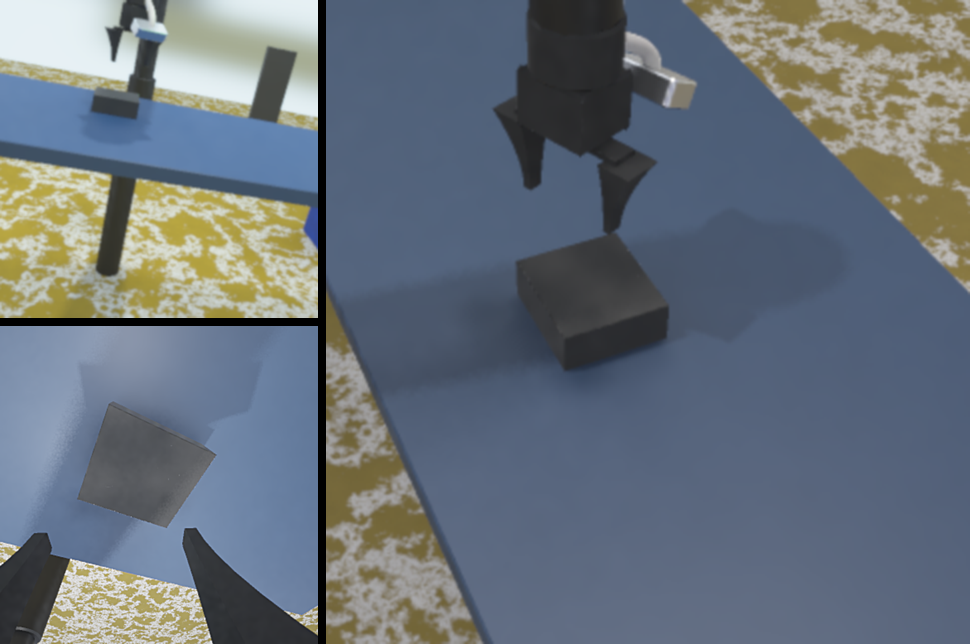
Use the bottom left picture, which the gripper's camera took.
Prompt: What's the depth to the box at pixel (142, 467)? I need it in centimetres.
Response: 15.5 centimetres

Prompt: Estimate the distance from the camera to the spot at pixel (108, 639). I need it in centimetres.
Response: 195.2 centimetres

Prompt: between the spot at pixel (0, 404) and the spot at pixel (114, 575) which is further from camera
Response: The spot at pixel (114, 575)

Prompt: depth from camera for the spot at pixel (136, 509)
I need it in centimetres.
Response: 17.7 centimetres

